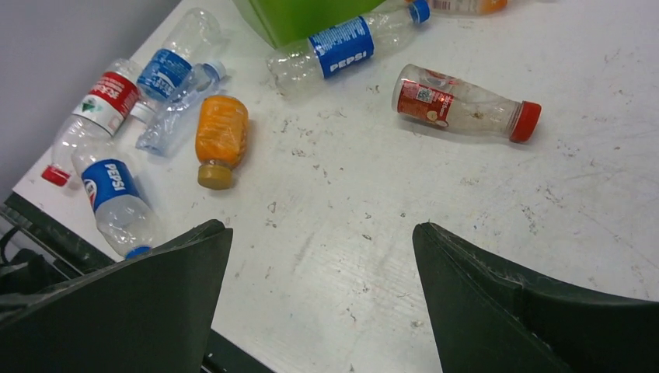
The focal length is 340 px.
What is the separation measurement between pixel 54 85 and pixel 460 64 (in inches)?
27.12

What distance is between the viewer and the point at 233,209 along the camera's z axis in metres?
0.421

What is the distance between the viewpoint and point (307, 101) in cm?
47.6

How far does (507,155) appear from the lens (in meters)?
0.358

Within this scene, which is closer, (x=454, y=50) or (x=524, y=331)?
(x=524, y=331)

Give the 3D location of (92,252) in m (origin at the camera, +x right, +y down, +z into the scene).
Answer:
(-0.323, 0.092, 0.458)

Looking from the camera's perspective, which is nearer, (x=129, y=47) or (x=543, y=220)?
(x=543, y=220)

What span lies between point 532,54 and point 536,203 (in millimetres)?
203

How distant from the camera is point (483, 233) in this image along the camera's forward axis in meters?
0.327

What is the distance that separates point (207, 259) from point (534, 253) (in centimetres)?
29.9

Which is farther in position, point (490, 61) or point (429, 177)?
point (490, 61)

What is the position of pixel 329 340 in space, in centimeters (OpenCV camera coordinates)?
(0.3, 14.7, 31.9)

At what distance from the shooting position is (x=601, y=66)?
0.378 meters

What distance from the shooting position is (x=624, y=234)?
0.294 metres

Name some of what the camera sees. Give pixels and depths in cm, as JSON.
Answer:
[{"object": "red-capped bottle", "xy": [465, 102], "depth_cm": 34.8}]

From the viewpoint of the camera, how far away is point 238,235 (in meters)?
0.401

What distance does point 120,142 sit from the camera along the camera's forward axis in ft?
1.791

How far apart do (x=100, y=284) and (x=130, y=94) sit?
22.59 inches
